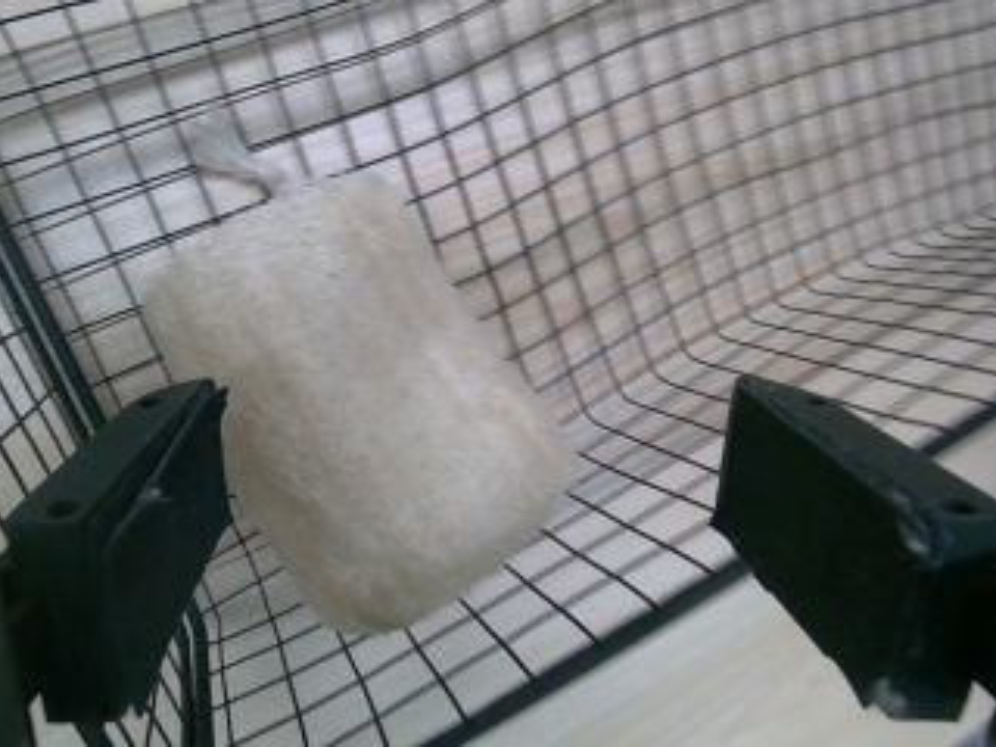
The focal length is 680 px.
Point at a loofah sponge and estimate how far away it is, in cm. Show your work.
Position in the image: (399, 455)
Endpoints: (232, 222), (474, 577)
Apparent size = √((474 - 232)² + (577 - 222)²) = 430 px
Physical size ≈ 7.5 cm
Distance from the camera = focal length × physical size / apparent size = 680 × 7.5 / 430 = 11.9 cm
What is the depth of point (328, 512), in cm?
11.9
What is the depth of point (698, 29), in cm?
20.2
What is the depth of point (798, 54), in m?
0.21
